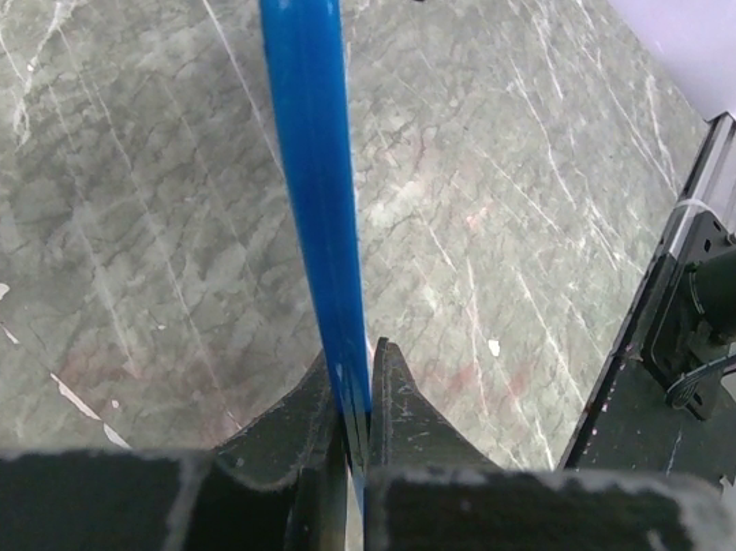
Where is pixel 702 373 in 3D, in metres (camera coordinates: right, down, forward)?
(0.233, 0.068, 0.397)

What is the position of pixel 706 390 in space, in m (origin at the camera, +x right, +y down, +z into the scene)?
(0.245, 0.084, 0.412)

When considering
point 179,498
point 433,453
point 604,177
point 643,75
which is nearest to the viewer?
point 179,498

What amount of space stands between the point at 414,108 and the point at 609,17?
1.051ft

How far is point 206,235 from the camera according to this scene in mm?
279

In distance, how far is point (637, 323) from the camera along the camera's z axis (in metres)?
0.412

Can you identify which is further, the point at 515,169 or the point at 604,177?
the point at 604,177

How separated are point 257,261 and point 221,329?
39 millimetres

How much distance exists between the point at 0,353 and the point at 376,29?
11.54 inches

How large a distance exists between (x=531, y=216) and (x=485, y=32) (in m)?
0.160

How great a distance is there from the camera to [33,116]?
10.23 inches

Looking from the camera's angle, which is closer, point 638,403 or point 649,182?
point 638,403

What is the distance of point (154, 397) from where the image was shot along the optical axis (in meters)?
0.242

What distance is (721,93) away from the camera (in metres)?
0.614

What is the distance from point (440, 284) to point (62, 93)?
0.211m

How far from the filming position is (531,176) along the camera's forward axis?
0.418 m

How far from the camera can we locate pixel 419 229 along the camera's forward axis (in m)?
0.346

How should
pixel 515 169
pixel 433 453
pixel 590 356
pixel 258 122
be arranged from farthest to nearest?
pixel 515 169
pixel 590 356
pixel 258 122
pixel 433 453

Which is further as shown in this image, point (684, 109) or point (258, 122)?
point (684, 109)

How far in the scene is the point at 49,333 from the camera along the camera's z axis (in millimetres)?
232

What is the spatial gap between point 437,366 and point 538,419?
0.074 metres

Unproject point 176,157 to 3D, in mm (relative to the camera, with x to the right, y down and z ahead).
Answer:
(-91, -56, 286)

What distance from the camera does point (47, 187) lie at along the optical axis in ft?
0.826
